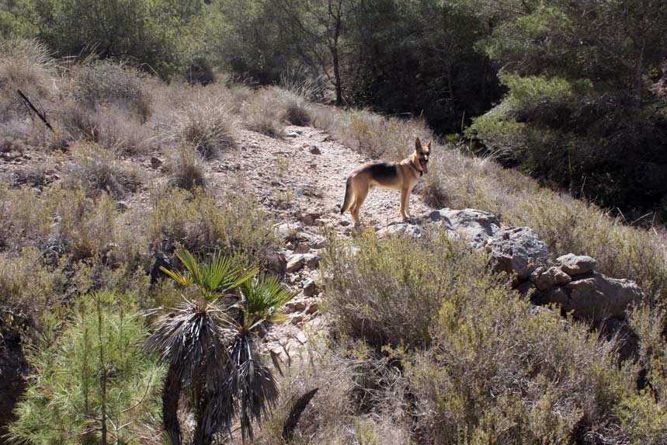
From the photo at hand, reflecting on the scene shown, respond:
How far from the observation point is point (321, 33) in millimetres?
16391

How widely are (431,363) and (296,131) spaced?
7727 mm

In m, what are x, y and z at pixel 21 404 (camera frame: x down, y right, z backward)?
(1.09, -1.88, -2.72)

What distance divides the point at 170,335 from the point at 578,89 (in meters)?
9.57

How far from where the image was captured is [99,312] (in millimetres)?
2544

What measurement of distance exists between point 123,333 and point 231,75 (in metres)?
15.2

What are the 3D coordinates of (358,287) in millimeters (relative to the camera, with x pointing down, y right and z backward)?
(568, 218, -3890)

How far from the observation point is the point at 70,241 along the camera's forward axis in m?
4.41

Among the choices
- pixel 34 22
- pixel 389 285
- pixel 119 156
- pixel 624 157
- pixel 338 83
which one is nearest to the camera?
pixel 389 285

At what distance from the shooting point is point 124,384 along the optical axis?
2620mm

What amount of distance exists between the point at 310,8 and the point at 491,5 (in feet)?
22.6

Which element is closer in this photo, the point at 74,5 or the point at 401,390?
the point at 401,390

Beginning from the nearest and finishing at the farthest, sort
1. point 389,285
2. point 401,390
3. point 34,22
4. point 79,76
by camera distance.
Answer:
1. point 401,390
2. point 389,285
3. point 79,76
4. point 34,22

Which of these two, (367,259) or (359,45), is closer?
(367,259)

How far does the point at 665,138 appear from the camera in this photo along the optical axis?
1017 centimetres

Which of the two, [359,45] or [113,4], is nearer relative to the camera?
[113,4]

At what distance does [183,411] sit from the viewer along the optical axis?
9.67ft

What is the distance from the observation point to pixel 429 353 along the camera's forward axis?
313 centimetres

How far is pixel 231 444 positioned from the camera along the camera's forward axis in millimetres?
2866

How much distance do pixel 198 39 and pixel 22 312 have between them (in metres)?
15.5

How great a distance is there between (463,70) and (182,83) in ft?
29.2

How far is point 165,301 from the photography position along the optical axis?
3.86 m

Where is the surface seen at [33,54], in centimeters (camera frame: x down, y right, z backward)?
(-338, -605, -919)
